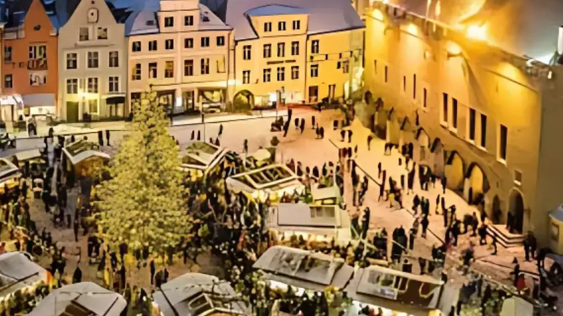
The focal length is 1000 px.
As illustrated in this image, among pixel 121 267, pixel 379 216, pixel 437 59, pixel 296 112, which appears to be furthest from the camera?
pixel 296 112

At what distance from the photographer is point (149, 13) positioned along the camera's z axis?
208 ft

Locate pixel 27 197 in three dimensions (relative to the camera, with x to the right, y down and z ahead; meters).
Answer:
(-11.90, 1.88, 46.51)

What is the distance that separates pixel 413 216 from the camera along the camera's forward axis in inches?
1854

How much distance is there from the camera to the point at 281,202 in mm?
45385

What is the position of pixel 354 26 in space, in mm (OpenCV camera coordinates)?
(5122, -9239, 70267)

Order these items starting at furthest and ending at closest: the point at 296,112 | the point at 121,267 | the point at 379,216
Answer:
1. the point at 296,112
2. the point at 379,216
3. the point at 121,267

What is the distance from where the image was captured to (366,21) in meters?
67.9

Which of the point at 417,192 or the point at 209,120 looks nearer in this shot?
the point at 417,192

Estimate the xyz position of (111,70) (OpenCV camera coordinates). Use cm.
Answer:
(-1072, -553, 6281)

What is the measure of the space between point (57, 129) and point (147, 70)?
7246mm

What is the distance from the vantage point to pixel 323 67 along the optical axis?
69142mm

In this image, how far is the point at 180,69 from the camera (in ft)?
212

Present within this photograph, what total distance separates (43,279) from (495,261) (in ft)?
60.8

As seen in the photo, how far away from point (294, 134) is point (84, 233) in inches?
793

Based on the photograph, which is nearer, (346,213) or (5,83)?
(346,213)

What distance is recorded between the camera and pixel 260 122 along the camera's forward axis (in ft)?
209

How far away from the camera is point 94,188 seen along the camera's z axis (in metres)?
39.8

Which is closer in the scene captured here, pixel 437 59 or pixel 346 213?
pixel 346 213

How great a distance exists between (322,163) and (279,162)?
2.40 m

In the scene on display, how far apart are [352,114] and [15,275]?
112 feet

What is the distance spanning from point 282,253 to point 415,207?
11552mm

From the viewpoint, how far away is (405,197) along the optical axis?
50051 millimetres
